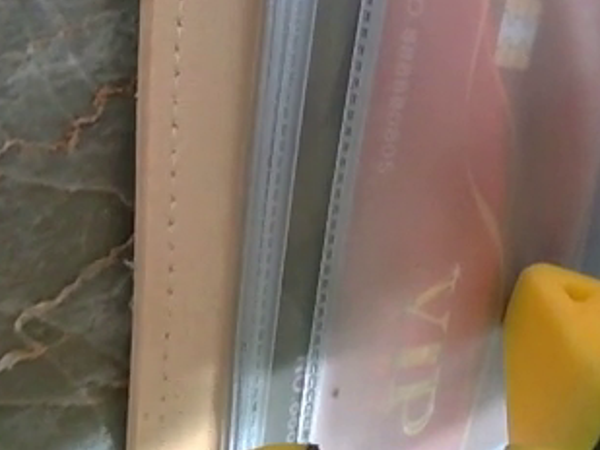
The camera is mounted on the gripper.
How much farther from the camera is the surface at x=509, y=346 than the surface at x=259, y=59?
32 mm
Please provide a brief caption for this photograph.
Card holder on a marbled surface
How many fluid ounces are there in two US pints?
There are 32 US fluid ounces in two US pints.
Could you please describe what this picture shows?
The picture shows a close view of a stitched tan edge beside clear plastic sleeves, with a reddish card bearing the letters "VIP", a dark marbled surface on the left and a yellow gripper finger on the right.
